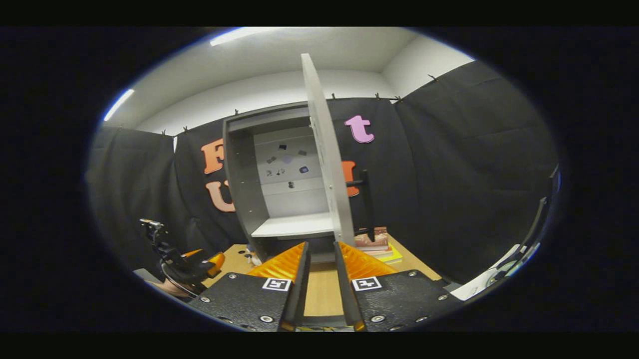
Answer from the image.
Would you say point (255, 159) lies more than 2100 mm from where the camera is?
no
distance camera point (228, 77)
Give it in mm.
I'd say 1290 mm.
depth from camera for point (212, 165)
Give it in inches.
Roughly 42.6 in from the viewpoint.
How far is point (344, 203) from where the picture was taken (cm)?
Close to 18.9 cm.
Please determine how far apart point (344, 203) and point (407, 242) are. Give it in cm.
Best guess: 131.7 cm.
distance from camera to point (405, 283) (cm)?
That's 6.0 cm.
